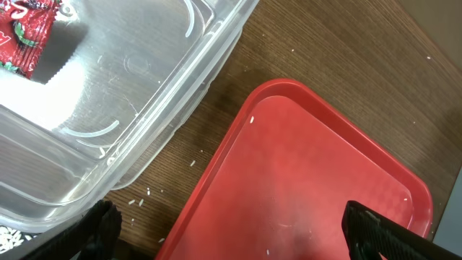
**Question:** In the gripper's own coordinates, how far up or down is the red snack wrapper at x=26, y=14 from its approach axis (cm)? No need to be exact. Use signs: + is up.
**Answer:** 7

**Question:** How far is the red snack wrapper at x=26, y=14 displaced sideways from the gripper fingers (cm)? No need to be exact. Count right as positive.
**Answer:** -12

**Question:** Is the tool tip left of the red tray at x=297, y=162? (Y/N)
**Answer:** Y

**Question:** how far till the fingertips are even with the red snack wrapper at x=26, y=14
Measure in cm. No need to be exact.
**Answer:** 8

